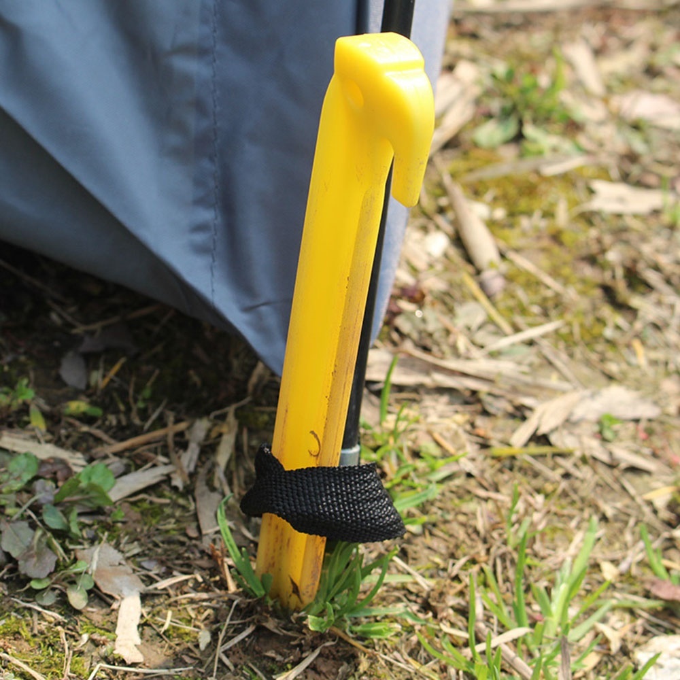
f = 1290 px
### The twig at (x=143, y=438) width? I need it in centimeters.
0.4 cm

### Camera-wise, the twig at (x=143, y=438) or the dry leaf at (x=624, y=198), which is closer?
The twig

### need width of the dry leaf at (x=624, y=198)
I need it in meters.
0.016 m

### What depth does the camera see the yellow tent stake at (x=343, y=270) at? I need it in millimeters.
395 mm

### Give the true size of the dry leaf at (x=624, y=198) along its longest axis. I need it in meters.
0.044 m

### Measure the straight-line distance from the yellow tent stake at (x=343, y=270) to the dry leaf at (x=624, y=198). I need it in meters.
0.320 m

